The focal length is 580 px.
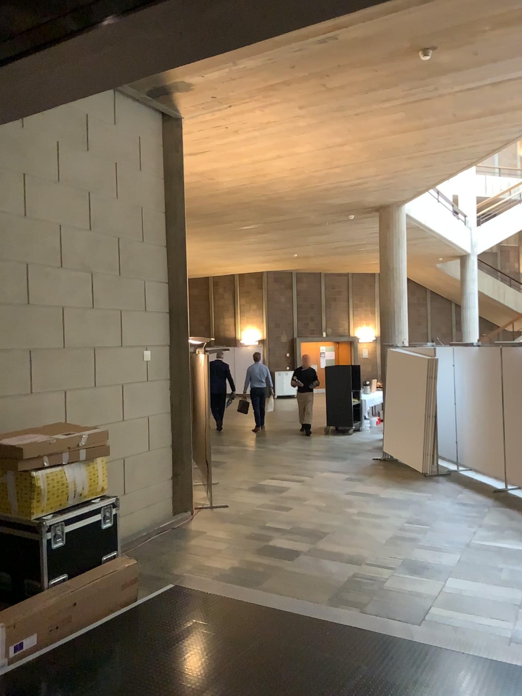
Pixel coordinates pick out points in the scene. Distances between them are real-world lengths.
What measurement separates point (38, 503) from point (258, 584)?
6.17 ft

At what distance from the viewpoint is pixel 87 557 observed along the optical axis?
452cm

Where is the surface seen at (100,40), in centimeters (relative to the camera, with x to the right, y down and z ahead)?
(-48, -90, 171)

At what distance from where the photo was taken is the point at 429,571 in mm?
4957

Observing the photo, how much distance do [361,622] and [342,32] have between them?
12.7ft

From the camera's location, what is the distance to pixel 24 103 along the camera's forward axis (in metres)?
2.12

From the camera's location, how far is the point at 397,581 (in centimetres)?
479

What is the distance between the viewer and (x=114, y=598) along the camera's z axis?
446 centimetres

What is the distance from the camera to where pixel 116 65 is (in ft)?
6.06

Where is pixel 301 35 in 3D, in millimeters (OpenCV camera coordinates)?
(116, -906, 1691)

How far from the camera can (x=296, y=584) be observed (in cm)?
478

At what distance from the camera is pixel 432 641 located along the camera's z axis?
154 inches

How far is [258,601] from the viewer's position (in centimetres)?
464

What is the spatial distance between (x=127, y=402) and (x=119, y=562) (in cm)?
128

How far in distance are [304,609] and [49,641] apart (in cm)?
185

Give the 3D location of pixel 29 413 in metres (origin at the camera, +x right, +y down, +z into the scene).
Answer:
(-1.75, 0.51, 4.37)
